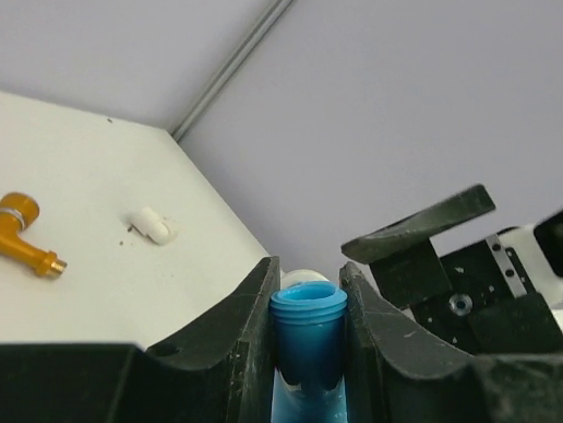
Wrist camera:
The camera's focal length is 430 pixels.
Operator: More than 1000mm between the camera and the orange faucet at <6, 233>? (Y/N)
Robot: N
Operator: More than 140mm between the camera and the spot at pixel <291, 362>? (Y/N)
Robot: N
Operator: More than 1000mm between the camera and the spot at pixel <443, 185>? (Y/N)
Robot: N
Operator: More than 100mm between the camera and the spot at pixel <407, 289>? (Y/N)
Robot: Y
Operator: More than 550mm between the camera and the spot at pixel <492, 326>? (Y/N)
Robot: N
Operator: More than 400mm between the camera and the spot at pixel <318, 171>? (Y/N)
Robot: Y
